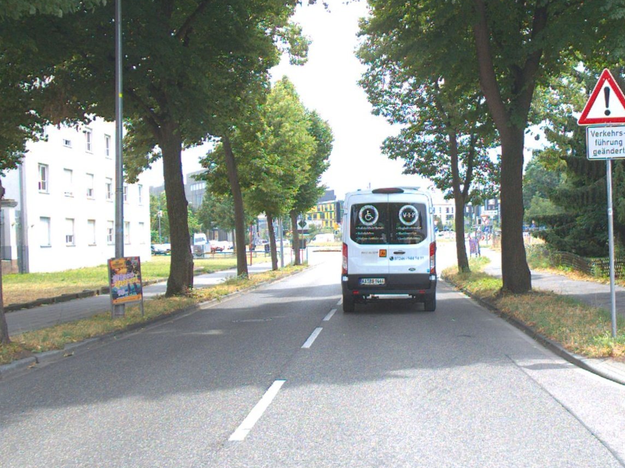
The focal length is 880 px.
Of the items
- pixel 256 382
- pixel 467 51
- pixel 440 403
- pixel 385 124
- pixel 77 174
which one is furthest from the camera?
pixel 77 174

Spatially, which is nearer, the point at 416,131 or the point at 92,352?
the point at 92,352

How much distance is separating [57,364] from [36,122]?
1375cm

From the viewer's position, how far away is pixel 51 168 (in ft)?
162

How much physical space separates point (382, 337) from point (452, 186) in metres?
21.4

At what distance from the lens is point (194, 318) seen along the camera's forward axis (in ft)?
65.1

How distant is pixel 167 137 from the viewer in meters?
24.0

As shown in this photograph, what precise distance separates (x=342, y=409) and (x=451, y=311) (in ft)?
37.7

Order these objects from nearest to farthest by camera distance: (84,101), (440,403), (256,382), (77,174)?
(440,403) < (256,382) < (84,101) < (77,174)

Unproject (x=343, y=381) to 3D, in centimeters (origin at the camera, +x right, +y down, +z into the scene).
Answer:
(34, 153, 960)

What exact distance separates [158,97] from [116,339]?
9918mm

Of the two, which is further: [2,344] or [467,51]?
[467,51]

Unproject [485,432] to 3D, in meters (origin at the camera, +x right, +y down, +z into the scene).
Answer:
(1.37, 1.51, 6.91)

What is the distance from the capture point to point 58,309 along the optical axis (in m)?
22.8

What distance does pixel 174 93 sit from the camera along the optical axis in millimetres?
22691

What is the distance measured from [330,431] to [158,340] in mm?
8465

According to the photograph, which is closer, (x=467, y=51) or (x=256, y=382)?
(x=256, y=382)

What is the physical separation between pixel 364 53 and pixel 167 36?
1243cm

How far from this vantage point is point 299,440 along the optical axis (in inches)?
267

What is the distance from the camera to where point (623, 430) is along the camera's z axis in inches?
268

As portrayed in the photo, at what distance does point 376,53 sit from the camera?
32.6 meters

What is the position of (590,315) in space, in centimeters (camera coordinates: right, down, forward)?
(481, 135, 1494)

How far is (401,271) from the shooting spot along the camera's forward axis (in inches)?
687
